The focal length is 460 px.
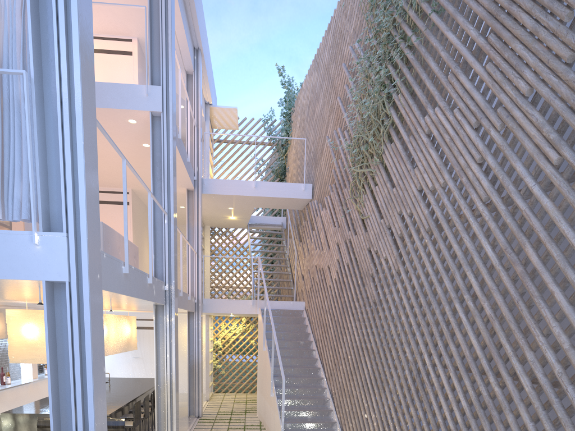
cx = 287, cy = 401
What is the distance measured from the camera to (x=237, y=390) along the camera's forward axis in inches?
297

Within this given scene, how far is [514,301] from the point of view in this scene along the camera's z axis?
73.4 inches

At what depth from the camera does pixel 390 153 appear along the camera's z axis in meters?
3.06

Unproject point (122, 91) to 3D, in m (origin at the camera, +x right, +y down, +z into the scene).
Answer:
(-1.14, -2.15, 3.20)

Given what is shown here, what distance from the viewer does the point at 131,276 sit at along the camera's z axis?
2.47 m

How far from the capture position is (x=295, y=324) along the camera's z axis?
5347 mm

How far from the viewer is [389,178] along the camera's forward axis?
3215 mm

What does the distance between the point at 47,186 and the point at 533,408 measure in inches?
142

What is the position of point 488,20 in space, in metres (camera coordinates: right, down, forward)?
(0.88, -1.66, 2.02)

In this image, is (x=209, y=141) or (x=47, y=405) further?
(x=209, y=141)

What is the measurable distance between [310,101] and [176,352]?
390cm

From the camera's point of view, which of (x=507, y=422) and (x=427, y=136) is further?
(x=427, y=136)

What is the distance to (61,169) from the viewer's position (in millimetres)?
1570

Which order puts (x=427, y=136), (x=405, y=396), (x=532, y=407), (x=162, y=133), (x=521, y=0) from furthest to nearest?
(x=532, y=407)
(x=162, y=133)
(x=405, y=396)
(x=427, y=136)
(x=521, y=0)

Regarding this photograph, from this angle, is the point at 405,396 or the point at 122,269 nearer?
the point at 122,269

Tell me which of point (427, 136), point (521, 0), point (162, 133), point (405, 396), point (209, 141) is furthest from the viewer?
point (209, 141)

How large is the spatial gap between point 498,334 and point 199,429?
11.4ft

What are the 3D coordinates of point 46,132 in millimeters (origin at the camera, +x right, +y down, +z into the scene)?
(-839, -939, 1611)

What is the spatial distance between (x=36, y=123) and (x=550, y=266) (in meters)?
3.46

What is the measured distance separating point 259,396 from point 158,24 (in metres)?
3.46

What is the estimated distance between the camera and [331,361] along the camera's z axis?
4.50m

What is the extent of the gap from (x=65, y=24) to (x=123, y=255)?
6.85 feet

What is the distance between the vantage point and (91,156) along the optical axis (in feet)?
5.37
